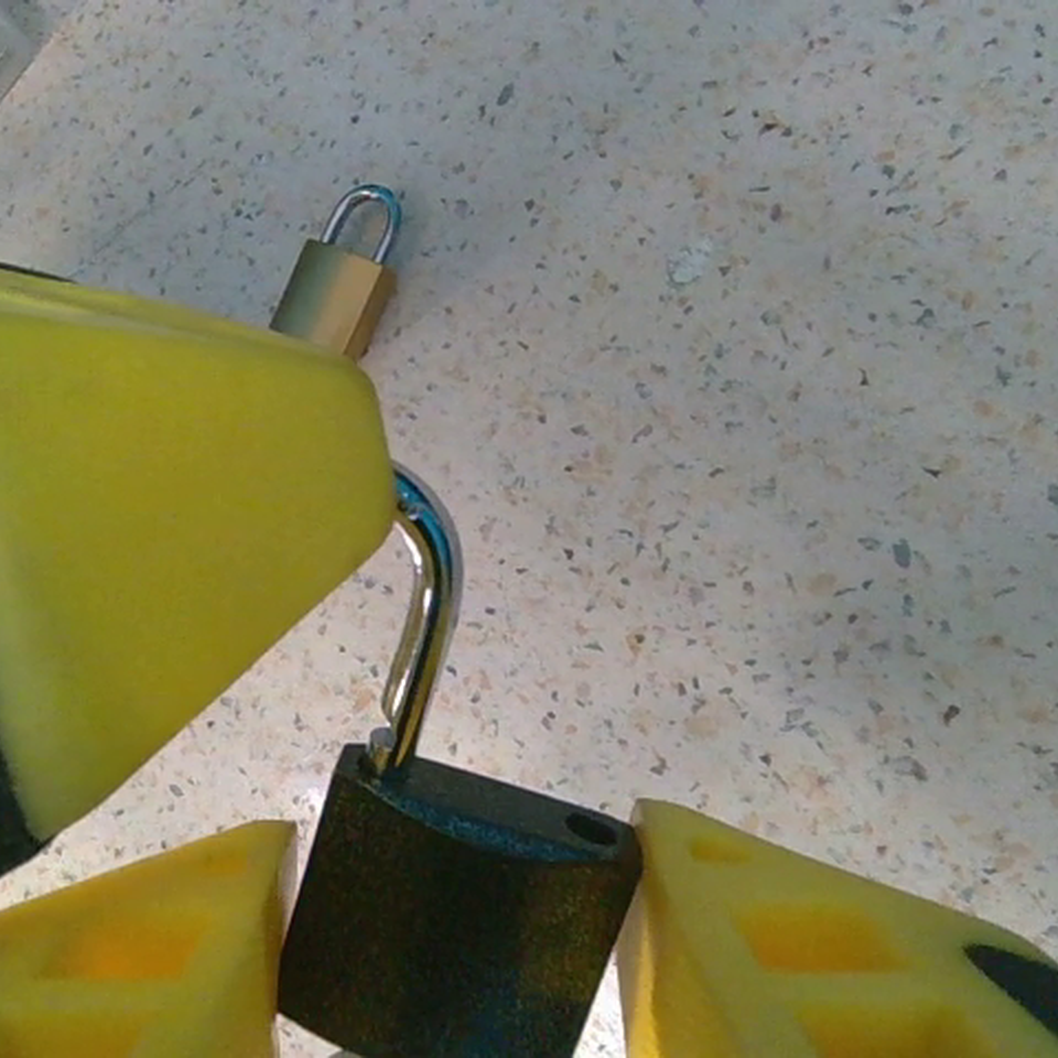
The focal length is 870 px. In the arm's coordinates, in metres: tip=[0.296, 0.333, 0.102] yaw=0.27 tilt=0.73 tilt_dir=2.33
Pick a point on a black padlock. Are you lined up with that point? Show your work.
Black padlock: at (452, 937)
Where the gripper would land if lowered vertically: (456, 858)
Gap right in the image: about 0.003 m
Gap up in the image: about -0.006 m
Image right, in the arm's axes = (cos(yaw), sin(yaw)) = (cos(0.27), sin(0.27)) = (0.964, 0.267)
Image up, in the arm's axes = (-sin(yaw), cos(yaw)) = (-0.267, 0.964)
Move = gap right * image right + gap up * image up = 0.003 * (0.964, 0.267) + (-0.006) * (-0.267, 0.964) = (0.004, -0.005) m
Target = tip + move = (0.296, 0.333) + (0.004, -0.005) = (0.300, 0.328) m
Length of the move = sqrt(0.004^2 + (-0.005)^2) = 0.006 m
Lined up (within 0.02 m)? 0.006 < 0.02, so yes
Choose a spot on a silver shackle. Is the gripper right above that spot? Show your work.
Silver shackle: at (424, 620)
Where the gripper would land if lowered vertically: (456, 858)
Gap right in the image: about 0.001 m
Gap up in the image: about 0.025 m
Image right, in the arm's axes = (cos(yaw), sin(yaw)) = (cos(0.27), sin(0.27)) = (0.964, 0.267)
Image up, in the arm's axes = (-sin(yaw), cos(yaw)) = (-0.267, 0.964)
Move = gap right * image right + gap up * image up = 0.001 * (0.964, 0.267) + 0.025 * (-0.267, 0.964) = (-0.006, 0.024) m
Target = tip + move = (0.296, 0.333) + (-0.006, 0.024) = (0.290, 0.357) m
Length of the move = sqrt((-0.006)^2 + 0.024^2) = 0.025 m
Lined up (within 0.02 m)? 0.025 >= 0.02, so no
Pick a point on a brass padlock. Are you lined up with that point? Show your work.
Brass padlock: at (336, 289)
Where the gripper would land if lowered vertically: (456, 858)
Gap right in the image: about -0.062 m
Gap up in the image: about 0.111 m
Image right, in the arm's axes = (cos(yaw), sin(yaw)) = (cos(0.27), sin(0.27)) = (0.964, 0.267)
Image up, in the arm's axes = (-sin(yaw), cos(yaw)) = (-0.267, 0.964)
Move = gap right * image right + gap up * image up = -0.062 * (0.964, 0.267) + 0.111 * (-0.267, 0.964) = (-0.089, 0.090) m
Target = tip + move = (0.296, 0.333) + (-0.089, 0.090) = (0.207, 0.423) m
Length of the move = sqrt((-0.089)^2 + 0.090^2) = 0.127 m
Lined up (within 0.02 m)? 0.127 >= 0.02, so no
